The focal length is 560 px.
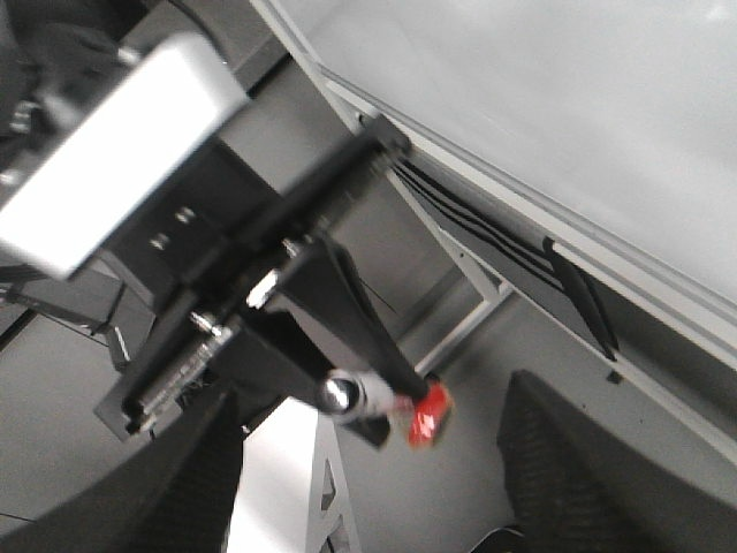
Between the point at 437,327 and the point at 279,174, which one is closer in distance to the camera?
the point at 279,174

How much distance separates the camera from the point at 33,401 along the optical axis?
1.148m

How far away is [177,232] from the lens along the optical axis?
0.195 metres

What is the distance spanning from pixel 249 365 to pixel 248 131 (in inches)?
31.97

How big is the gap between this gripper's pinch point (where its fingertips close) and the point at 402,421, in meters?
0.110

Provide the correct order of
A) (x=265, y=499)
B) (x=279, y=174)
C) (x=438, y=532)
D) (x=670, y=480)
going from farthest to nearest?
(x=438, y=532), (x=279, y=174), (x=265, y=499), (x=670, y=480)

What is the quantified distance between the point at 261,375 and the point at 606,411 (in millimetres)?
1129

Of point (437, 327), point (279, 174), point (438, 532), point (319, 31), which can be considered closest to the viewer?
point (319, 31)

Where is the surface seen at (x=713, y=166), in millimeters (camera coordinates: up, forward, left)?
(45, 263, -157)

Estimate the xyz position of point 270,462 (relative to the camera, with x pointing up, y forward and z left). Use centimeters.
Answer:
(-19.7, 56.4, 10.3)

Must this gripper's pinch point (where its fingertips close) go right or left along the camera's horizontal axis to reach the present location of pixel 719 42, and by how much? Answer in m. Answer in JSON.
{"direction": "right", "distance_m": 0.126}

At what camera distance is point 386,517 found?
131.0 cm

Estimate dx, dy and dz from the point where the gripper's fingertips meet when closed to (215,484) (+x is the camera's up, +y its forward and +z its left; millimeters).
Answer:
(-5, -23, 27)

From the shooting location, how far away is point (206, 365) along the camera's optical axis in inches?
8.46

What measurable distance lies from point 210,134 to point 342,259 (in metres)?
0.072

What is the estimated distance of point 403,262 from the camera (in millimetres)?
1327

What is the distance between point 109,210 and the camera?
147 millimetres

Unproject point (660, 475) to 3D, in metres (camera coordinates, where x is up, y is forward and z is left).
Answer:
(-0.028, 0.075, -0.038)

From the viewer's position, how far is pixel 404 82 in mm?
523

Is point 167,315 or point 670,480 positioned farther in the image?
point 167,315

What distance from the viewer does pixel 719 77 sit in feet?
0.724

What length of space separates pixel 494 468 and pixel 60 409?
0.927 m

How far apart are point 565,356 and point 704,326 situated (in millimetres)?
936

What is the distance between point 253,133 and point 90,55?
78.4cm

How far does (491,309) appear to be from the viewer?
1.373 metres

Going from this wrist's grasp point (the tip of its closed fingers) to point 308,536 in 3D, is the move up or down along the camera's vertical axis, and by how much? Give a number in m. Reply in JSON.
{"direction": "down", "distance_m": 0.219}

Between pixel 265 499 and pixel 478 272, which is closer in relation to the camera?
pixel 265 499
